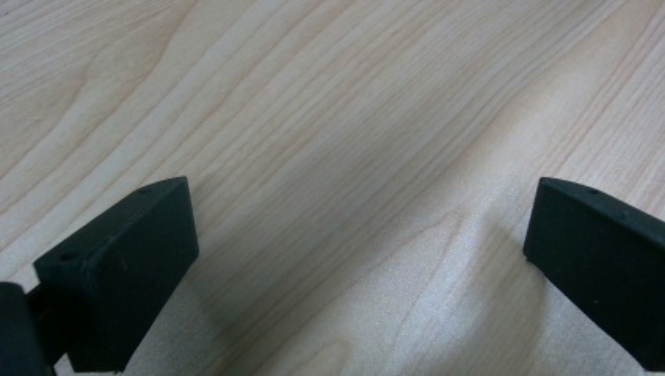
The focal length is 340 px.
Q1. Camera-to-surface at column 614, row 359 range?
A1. 95 mm

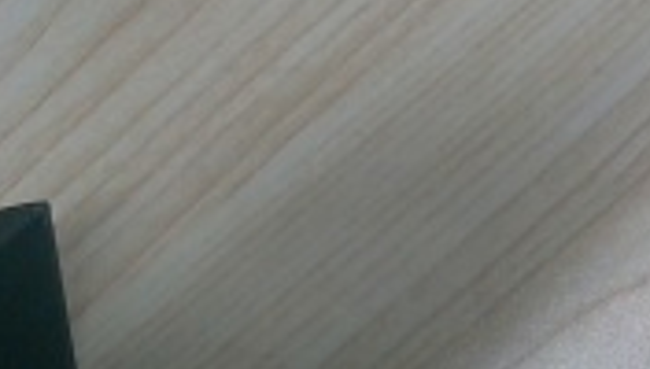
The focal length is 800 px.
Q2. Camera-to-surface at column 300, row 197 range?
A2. 122 mm

